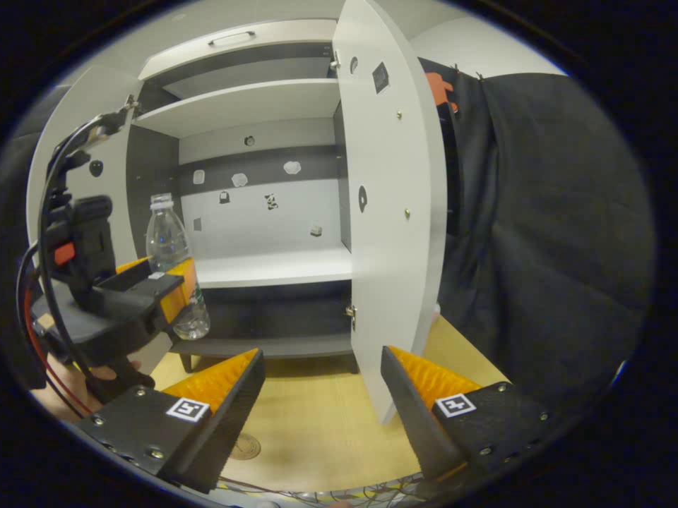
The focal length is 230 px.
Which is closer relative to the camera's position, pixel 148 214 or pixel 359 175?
pixel 359 175

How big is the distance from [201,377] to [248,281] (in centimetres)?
32.2

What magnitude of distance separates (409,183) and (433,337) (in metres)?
0.658

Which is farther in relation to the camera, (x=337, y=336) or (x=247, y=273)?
(x=337, y=336)

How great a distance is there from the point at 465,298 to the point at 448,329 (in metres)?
0.374

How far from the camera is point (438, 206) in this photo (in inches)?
6.05

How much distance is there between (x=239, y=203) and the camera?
0.601 metres

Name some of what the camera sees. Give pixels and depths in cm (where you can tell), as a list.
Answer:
- coaster [245,446]
- tabletop [318,417]: 38.6 cm

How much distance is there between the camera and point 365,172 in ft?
0.944

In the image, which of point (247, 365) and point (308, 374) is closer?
point (247, 365)

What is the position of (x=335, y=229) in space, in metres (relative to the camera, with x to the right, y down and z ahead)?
(-0.009, -0.084, 0.679)

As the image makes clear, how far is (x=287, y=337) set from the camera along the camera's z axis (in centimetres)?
52.3

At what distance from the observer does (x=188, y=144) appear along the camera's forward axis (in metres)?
0.511

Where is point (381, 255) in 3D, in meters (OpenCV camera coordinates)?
(0.051, 0.002, 0.270)

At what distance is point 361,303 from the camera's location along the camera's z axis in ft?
1.251

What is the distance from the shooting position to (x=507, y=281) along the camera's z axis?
80.5 cm

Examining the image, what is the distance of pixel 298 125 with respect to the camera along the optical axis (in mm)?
573

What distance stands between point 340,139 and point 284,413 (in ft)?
2.575
